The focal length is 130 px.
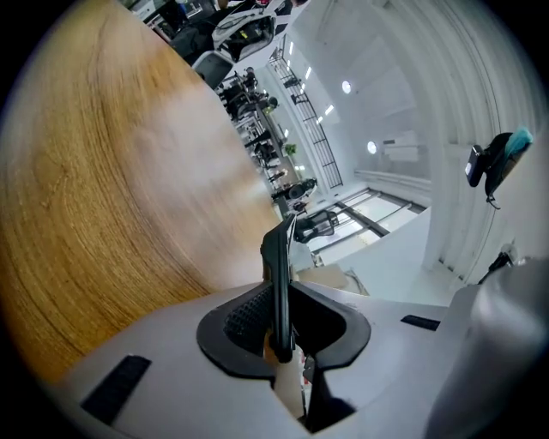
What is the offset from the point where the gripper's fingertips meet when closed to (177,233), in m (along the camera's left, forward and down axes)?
(0.116, 0.009, -0.036)

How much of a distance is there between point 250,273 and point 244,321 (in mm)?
168

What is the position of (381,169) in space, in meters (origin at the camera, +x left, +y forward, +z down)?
(-4.296, 4.416, -2.034)

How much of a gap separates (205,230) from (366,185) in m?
6.821

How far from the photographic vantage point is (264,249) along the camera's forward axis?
112 millimetres

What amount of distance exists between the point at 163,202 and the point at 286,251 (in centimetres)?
13.8

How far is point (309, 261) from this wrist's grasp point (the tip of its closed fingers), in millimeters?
2695

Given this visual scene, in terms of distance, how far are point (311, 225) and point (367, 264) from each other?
1539mm

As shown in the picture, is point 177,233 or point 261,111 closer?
point 177,233

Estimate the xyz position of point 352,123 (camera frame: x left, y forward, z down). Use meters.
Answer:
(-3.105, 4.331, -4.022)

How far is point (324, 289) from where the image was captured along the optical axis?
3.22 inches

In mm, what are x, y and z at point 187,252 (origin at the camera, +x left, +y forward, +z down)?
(99, 121, 38)

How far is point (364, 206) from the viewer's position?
15.065 ft

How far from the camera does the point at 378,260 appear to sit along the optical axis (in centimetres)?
226.5

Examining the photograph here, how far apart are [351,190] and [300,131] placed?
3553 millimetres

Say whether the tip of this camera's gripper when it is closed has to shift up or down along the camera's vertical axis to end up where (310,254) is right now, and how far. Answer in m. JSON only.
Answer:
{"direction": "down", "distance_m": 0.745}

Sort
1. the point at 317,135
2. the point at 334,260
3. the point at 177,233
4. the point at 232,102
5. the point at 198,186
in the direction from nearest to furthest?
the point at 177,233
the point at 198,186
the point at 232,102
the point at 334,260
the point at 317,135

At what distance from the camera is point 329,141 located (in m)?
5.241

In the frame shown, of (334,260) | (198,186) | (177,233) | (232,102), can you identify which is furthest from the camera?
(334,260)

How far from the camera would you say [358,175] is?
545.9 centimetres

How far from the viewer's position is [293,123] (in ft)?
16.610

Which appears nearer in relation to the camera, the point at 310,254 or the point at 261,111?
the point at 261,111

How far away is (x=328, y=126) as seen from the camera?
16.407 feet

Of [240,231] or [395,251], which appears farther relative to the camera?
[395,251]

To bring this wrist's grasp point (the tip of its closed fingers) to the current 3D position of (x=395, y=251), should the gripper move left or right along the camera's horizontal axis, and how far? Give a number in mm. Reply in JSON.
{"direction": "right", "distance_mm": 2507}

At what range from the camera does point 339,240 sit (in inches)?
147.87

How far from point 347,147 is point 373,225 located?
13.116 ft
